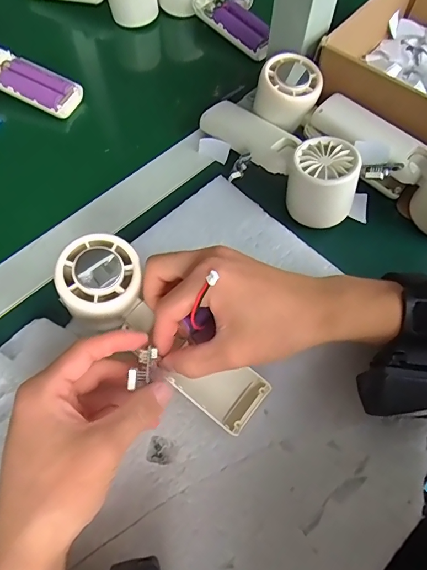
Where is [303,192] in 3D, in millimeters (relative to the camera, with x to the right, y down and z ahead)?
(73, -75, 347)

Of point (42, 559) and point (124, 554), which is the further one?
point (124, 554)

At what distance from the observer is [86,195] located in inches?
37.10

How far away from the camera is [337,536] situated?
0.265 m

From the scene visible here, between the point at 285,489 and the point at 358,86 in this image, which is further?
the point at 358,86

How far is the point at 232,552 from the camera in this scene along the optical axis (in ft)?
0.855

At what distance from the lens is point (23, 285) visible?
34.1cm

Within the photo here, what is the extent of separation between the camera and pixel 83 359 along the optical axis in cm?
25.2

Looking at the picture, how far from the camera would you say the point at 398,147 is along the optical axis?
36.6 centimetres

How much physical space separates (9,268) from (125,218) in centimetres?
10.2

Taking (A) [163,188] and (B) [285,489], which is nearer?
(B) [285,489]

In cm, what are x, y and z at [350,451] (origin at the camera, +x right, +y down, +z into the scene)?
(9.2, 11.1, 28.7)

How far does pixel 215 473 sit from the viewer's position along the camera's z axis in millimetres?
281

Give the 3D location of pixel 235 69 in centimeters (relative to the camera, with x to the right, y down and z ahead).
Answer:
(2.5, -24.2, 48.1)

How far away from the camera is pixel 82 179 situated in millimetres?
910

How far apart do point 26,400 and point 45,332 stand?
0.096 meters

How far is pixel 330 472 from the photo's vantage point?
280 mm

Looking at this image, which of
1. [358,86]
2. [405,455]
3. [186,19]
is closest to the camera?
[405,455]

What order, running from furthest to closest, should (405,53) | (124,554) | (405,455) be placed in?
(405,53)
(405,455)
(124,554)

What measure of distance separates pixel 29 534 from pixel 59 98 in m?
0.380

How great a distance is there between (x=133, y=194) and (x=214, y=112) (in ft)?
0.368

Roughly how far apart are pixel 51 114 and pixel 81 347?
283 mm

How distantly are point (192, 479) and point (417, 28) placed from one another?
51.4cm
